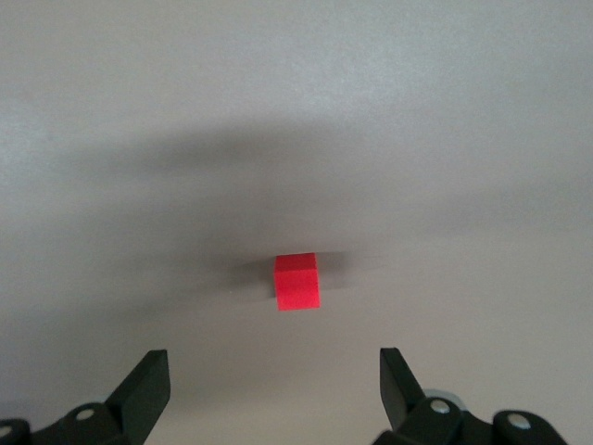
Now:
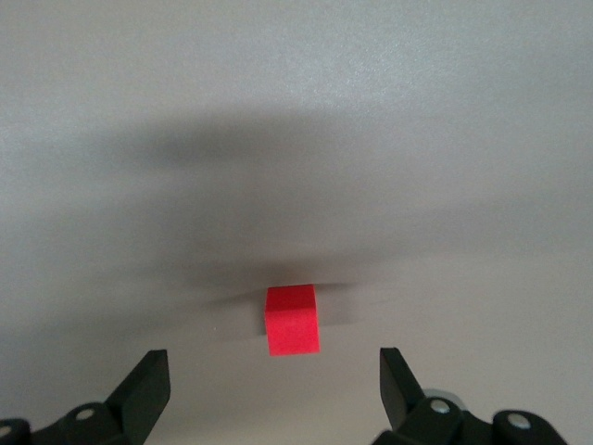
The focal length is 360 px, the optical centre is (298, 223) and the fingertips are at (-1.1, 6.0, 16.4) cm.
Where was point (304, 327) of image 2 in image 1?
[308, 286]
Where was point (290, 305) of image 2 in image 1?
[296, 267]
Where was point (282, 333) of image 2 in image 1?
[289, 291]
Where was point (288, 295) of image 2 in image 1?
[294, 261]
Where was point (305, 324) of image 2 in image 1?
[308, 283]
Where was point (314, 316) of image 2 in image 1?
[315, 276]
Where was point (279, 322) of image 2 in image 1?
[286, 282]
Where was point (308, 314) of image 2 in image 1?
[311, 275]
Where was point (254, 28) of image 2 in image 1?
[265, 38]
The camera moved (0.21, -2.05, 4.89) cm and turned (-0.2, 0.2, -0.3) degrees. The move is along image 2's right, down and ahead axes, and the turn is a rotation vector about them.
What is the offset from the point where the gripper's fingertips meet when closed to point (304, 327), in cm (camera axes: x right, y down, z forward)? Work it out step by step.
In image 1: (308, 286)
Lens distortion: small
Corrected for the turn = (308, 286) rotated by (0.2, -0.2, 0.3) degrees = (306, 285)
Disparity in y = 285 − 327 = -42 px
Pixels from centre = 285 − 223 = 62 px
Depth = (focal length × move down − pixels from centre × move ahead) / disparity = (360 × (-2.05) − 62 × 4.89) / (-42) = (-738 − 303.18) / (-42) = -1041.18 / (-42) = 24.8 cm
Right of the camera = (x − centre x) × depth / focal length = (304 − 298) × 24.8 / 360 = 0.4 cm
Down from the camera = (y − centre y) × depth / focal length = (327 − 223) × 24.8 / 360 = 7.2 cm
Offset = (right, down, depth) − fingertips = (0.4, 7.2, 24.8) − (-1.1, 6.0, 16.4) = (1.5, 1.2, 8.4) cm
Between the fingers? no
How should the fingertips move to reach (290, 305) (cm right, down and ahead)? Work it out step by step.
In image 1: (296, 267)
Lens distortion: small
Corrected for the turn = (296, 267) rotated by (0.2, -0.2, 0.3) degrees = (295, 266)
Disparity in y = 266 − 305 = -39 px
Pixels from centre = 266 − 223 = 43 px
Depth = (focal length × move down − pixels from centre × move ahead) / disparity = (360 × (-2.05) − 43 × 4.89) / (-39) = (-738 − 210.27) / (-39) = -948.27 / (-39) = 24.3 cm
Right of the camera = (x − centre x) × depth / focal length = (290 − 298) × 24.3 / 360 = -0.5 cm
Down from the camera = (y − centre y) × depth / focal length = (305 − 223) × 24.3 / 360 = 5.5 cm
Offset = (right, down, depth) − fingertips = (-0.5, 5.5, 24.3) − (-1.1, 6.0, 16.4) = (0.6, -0.5, 7.9) cm
Between the fingers? no
